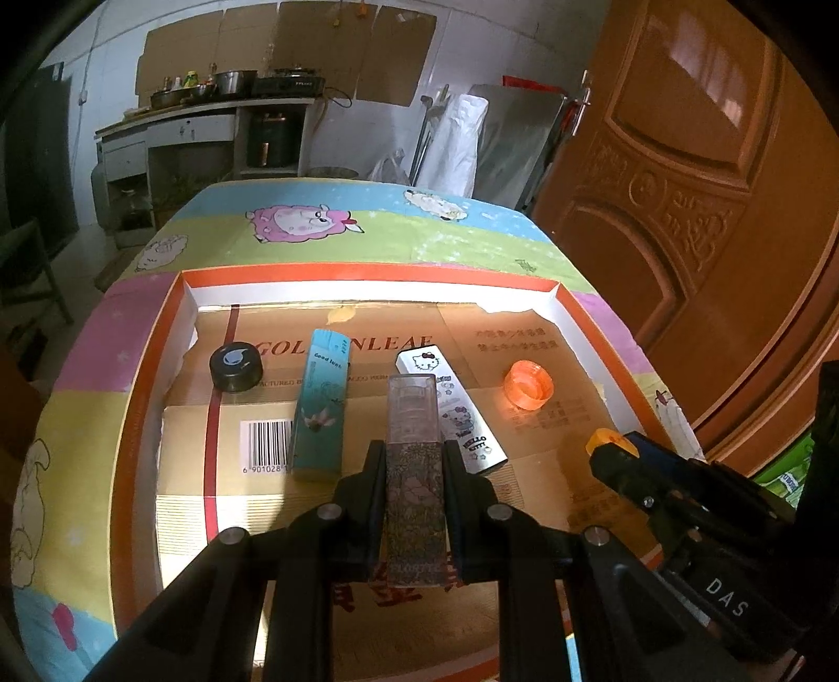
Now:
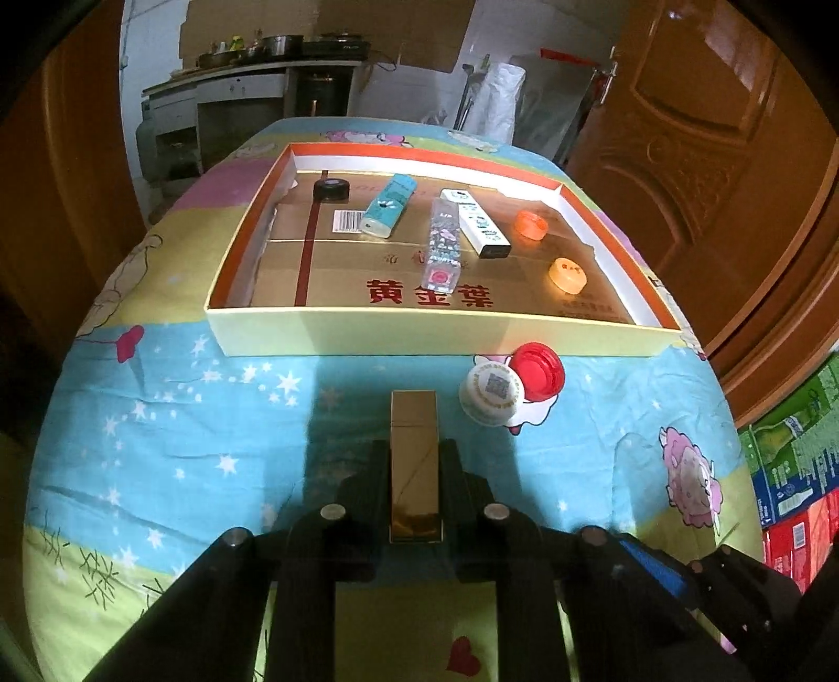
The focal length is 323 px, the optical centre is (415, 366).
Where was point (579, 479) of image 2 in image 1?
out of view
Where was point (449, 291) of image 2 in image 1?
hidden
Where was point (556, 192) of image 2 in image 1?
[551, 295]
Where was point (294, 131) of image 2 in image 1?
[216, 212]
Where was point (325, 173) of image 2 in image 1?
[235, 315]
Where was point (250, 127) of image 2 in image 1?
[202, 174]
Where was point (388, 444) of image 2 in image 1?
out of view
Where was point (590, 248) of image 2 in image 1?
[595, 386]
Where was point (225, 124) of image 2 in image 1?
[176, 170]
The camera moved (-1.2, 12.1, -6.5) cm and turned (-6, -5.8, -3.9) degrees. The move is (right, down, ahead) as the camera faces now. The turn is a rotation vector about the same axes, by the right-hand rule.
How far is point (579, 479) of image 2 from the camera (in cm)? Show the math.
Same point in image 1: out of view, so can't triangulate
Estimated depth ≈ 13.6 cm
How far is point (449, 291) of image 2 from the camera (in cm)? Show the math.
Same point in image 1: hidden, so can't triangulate
Estimated depth ≈ 18.7 cm
